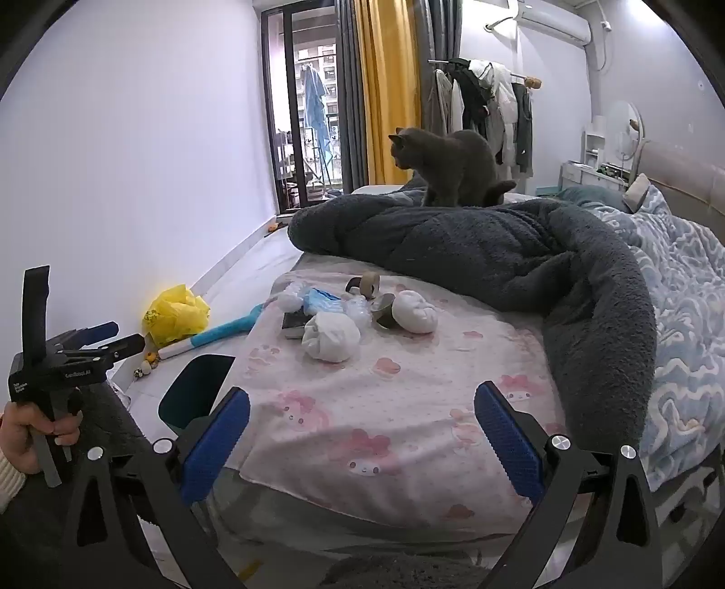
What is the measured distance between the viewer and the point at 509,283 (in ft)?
1.346

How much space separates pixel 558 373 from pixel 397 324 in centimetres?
23.6

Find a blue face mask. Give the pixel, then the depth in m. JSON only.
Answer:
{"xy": [324, 301], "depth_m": 0.400}

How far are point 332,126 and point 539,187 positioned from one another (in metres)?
2.433

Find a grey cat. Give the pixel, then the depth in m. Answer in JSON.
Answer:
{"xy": [446, 166], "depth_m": 0.576}

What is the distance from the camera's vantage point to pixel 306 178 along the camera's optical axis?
246.6 cm

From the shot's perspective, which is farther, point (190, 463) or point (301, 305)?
point (301, 305)

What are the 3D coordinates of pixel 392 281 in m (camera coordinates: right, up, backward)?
(0.058, 0.045, -0.515)

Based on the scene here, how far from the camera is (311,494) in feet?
0.769

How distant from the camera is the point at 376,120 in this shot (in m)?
1.759

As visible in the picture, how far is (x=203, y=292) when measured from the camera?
4.786 ft

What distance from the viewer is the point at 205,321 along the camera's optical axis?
1139mm

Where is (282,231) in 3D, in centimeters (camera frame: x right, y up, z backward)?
(-67.3, 63.5, -228.0)

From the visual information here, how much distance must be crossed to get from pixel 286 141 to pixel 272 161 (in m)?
0.243

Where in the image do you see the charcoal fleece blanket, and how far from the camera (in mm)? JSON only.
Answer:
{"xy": [498, 254], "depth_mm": 429}

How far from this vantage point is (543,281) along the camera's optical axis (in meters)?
0.371

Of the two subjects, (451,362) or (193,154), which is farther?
(193,154)

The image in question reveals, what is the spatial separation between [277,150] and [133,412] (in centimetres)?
239.7

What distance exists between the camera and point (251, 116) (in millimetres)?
1785

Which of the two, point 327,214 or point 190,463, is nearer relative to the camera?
point 190,463
